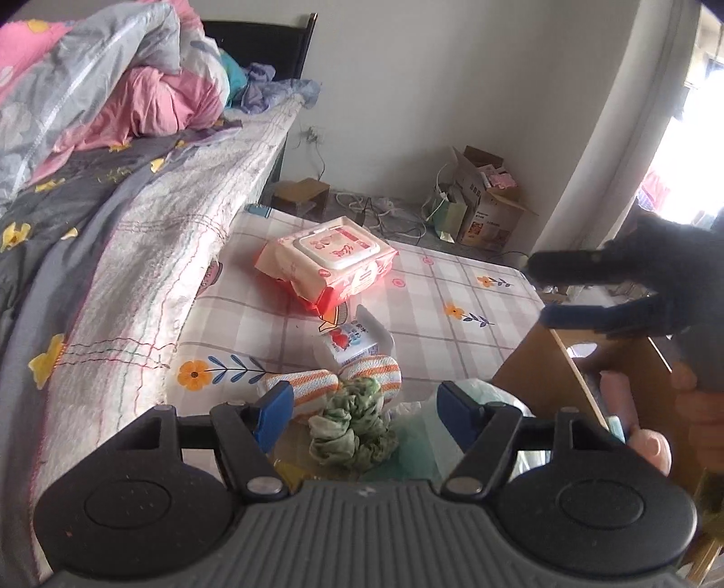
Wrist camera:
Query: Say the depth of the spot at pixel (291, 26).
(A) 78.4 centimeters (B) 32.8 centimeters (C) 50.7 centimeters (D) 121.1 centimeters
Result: (D) 121.1 centimeters
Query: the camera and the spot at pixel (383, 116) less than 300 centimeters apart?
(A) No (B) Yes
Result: (B) Yes
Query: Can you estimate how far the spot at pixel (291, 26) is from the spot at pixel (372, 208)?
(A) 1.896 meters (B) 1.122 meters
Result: (B) 1.122 meters
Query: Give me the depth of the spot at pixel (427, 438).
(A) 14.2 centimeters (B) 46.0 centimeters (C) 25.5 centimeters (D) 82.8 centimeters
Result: (C) 25.5 centimeters
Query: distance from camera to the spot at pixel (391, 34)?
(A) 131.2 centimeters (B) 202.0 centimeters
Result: (A) 131.2 centimeters
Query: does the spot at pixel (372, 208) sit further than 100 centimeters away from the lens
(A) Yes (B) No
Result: (A) Yes
